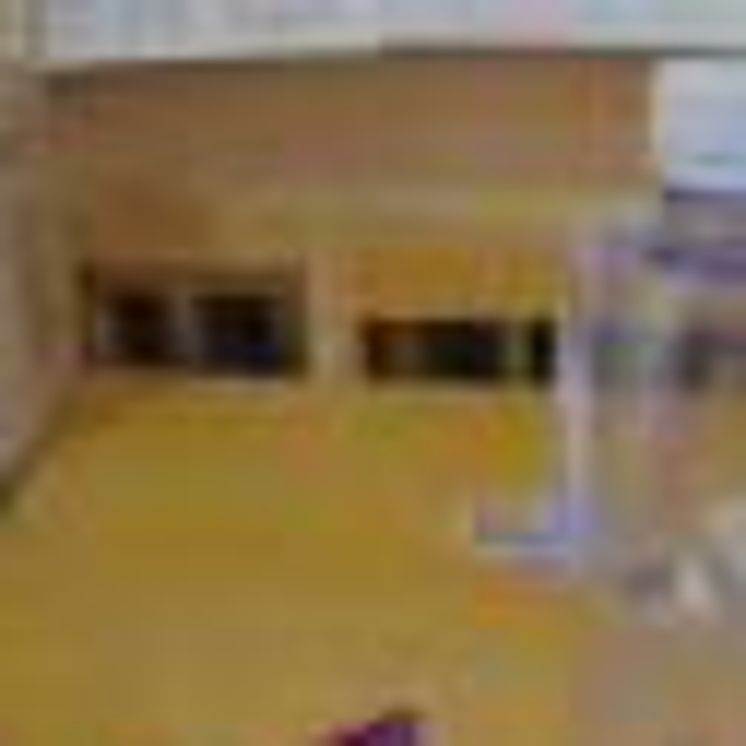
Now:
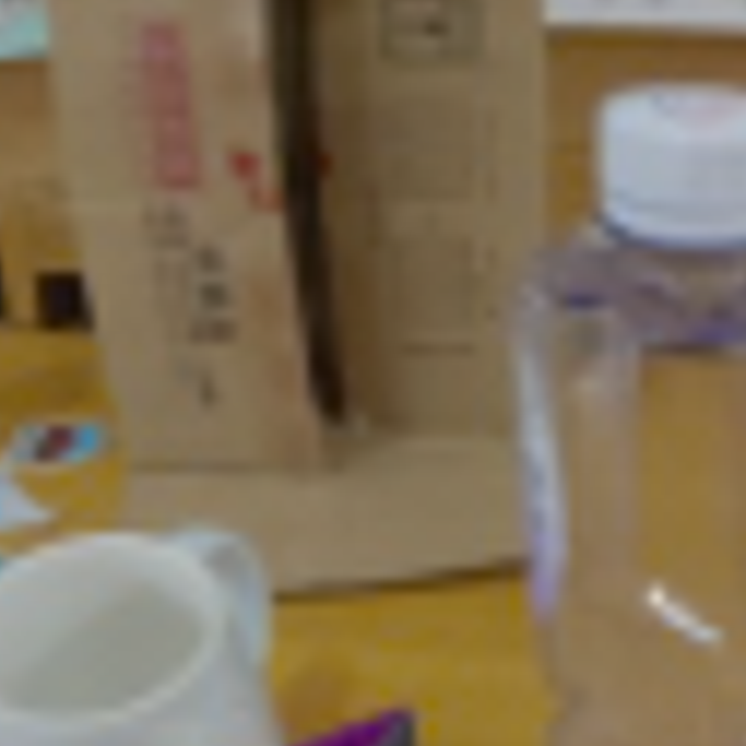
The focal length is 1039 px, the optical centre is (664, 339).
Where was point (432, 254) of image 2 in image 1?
out of view
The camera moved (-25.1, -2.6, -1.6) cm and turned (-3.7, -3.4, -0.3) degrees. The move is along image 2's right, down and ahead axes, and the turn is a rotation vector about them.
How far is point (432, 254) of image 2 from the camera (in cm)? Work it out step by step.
In image 1: out of view, so can't triangulate
Depth ≈ 48.1 cm
